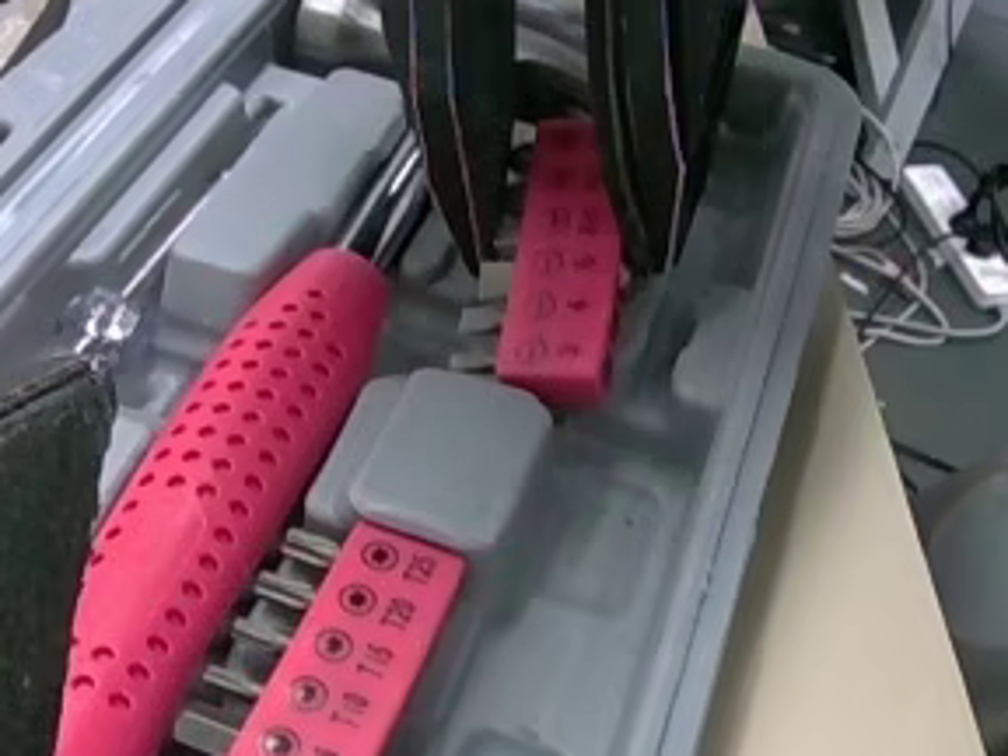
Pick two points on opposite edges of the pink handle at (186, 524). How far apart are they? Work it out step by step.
Actual size ≈ 2.1 cm
Opposite edges: (125, 491), (258, 563)
Size in the image = √((258 − 125)² + (563 − 491)²) = 151 px
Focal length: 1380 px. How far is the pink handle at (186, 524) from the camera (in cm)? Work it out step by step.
Distance from the camera = focal length × actual size / size in the image = 1380 × 2.1 / 151 = 19.2 cm
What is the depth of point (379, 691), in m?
0.18
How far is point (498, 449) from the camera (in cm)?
20.5
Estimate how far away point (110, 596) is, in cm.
17.7
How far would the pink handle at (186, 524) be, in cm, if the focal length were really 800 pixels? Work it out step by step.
Distance from the camera = focal length × actual size / size in the image = 800 × 2.1 / 151 = 11.1 cm
